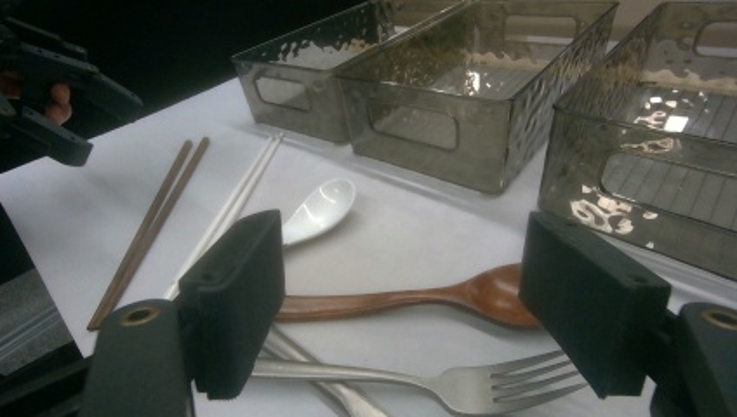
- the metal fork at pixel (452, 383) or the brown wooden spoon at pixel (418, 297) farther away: the brown wooden spoon
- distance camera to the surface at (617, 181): 10.4in
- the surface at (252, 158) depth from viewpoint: 15.1in
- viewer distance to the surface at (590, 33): 12.9in
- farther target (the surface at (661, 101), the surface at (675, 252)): the surface at (661, 101)
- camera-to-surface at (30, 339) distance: 41.2in
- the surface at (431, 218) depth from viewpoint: 10.8in
